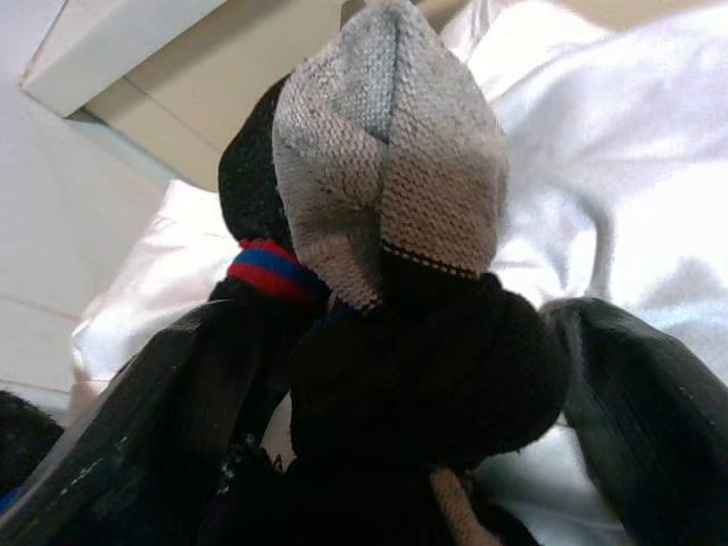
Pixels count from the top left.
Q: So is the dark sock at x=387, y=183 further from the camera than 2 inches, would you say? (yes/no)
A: Yes.
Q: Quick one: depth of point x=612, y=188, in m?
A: 0.107 metres.
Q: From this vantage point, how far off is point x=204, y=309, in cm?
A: 8.8 centimetres.
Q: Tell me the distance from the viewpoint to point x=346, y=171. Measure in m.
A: 0.070 metres.
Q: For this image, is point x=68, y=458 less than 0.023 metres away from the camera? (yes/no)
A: No.
